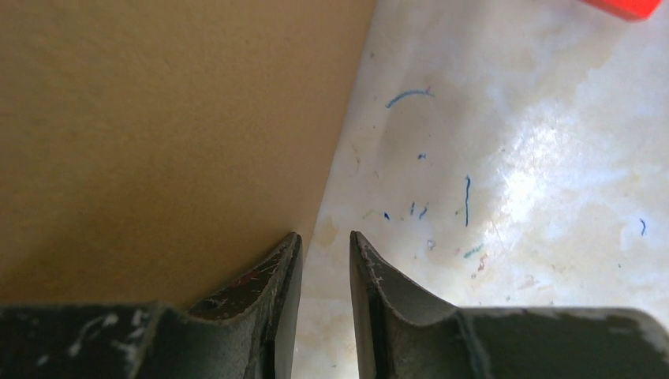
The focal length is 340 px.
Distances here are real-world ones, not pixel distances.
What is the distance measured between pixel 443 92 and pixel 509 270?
8.9 cm

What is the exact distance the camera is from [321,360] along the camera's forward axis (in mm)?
229

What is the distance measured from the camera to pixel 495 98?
13.7 cm

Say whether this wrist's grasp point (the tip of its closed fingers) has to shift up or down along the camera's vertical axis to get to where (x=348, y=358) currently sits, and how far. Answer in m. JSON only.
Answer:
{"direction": "down", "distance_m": 0.087}

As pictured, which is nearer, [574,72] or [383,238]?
[574,72]

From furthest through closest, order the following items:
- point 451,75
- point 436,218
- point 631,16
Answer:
point 436,218, point 451,75, point 631,16

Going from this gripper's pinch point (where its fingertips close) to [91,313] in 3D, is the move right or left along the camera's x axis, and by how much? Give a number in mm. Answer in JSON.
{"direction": "left", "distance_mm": 20}

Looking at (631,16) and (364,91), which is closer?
(631,16)

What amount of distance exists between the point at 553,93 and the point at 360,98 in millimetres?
77

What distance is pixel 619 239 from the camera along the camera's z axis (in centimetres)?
13.9

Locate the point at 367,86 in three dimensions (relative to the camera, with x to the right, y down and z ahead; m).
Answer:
(0.015, -0.047, 0.153)

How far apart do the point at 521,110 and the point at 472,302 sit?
97mm

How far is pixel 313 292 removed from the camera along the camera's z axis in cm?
20.9

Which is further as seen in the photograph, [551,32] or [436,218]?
[436,218]

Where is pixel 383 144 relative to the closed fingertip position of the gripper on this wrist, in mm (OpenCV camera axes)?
(27, -43, 11)

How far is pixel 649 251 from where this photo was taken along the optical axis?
0.137 metres

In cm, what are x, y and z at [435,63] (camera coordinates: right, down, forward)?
(4.2, -5.3, 14.0)

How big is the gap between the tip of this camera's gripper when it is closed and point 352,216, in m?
0.035

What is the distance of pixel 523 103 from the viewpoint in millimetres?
134

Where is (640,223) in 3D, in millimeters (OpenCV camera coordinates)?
(122, 13, 134)

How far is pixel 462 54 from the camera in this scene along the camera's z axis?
0.444 ft

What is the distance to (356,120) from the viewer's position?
160mm

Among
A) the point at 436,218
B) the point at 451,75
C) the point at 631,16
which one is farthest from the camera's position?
the point at 436,218

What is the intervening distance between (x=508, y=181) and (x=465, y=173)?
18mm

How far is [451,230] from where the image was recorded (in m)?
0.163

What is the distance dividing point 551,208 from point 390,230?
0.072 m

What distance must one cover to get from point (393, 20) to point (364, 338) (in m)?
0.121
